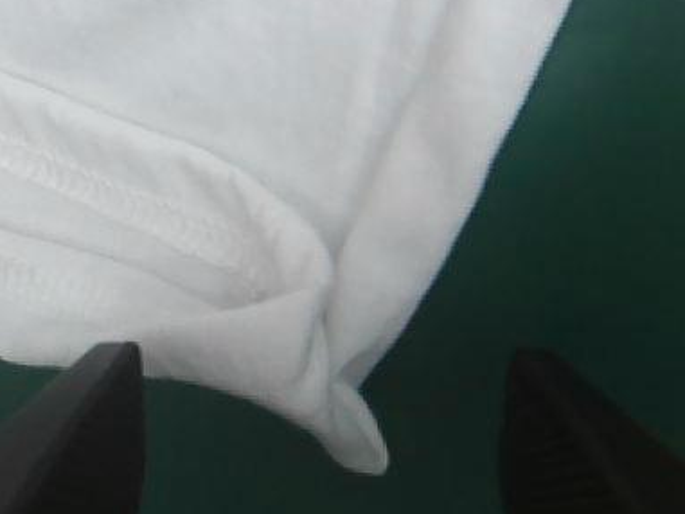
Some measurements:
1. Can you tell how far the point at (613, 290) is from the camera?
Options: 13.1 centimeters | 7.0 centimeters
13.1 centimeters
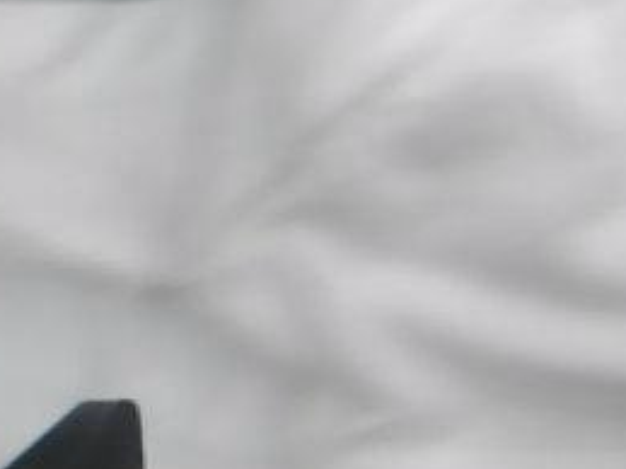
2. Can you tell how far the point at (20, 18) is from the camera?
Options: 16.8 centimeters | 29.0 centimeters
29.0 centimeters
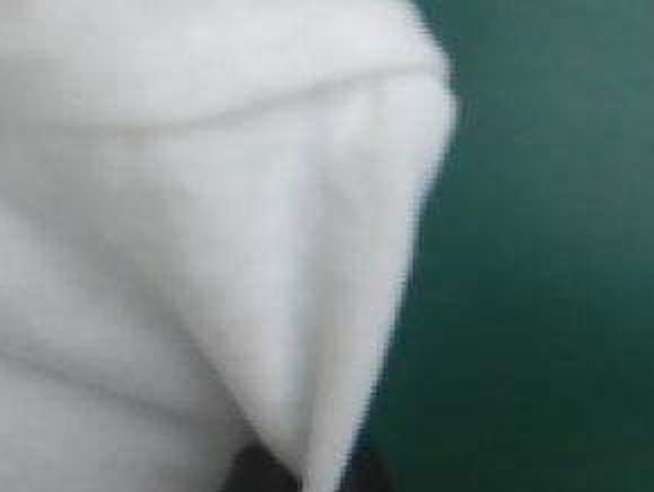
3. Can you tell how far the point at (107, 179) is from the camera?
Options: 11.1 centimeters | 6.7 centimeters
11.1 centimeters
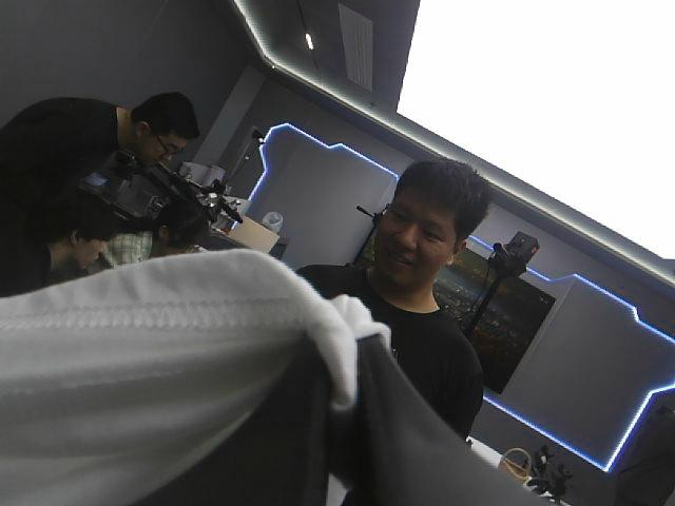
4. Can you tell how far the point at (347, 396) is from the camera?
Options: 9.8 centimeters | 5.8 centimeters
9.8 centimeters
